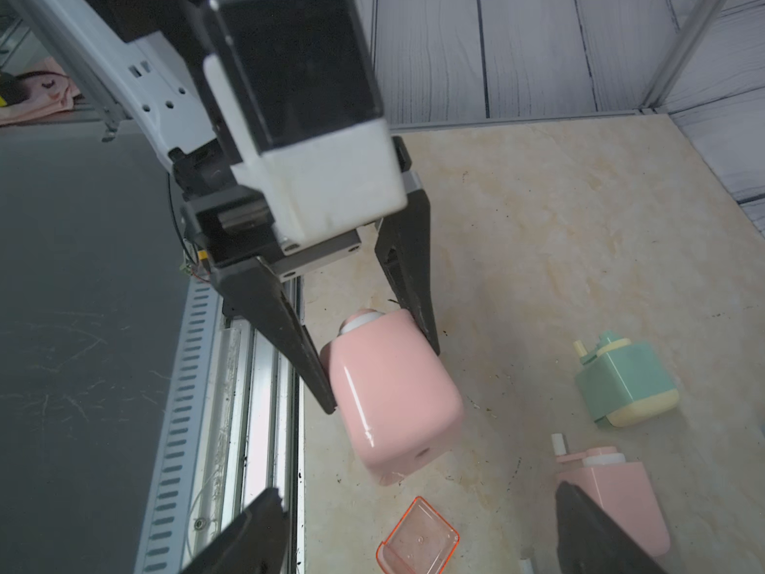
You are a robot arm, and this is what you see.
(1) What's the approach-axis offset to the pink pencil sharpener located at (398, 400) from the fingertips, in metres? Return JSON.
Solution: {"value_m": 0.046}
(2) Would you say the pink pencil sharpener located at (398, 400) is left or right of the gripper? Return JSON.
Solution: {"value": "left"}
